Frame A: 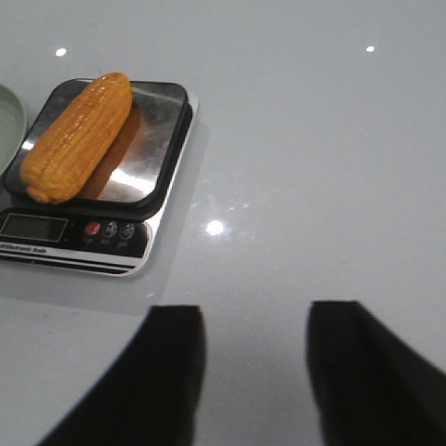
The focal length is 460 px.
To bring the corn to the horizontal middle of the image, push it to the right.
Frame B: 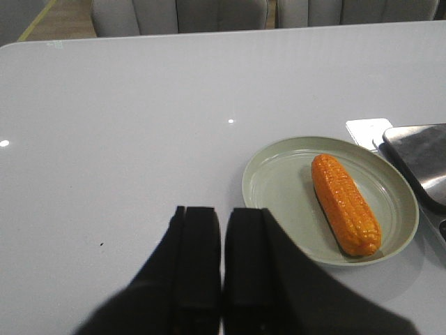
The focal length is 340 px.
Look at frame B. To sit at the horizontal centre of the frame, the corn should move left.
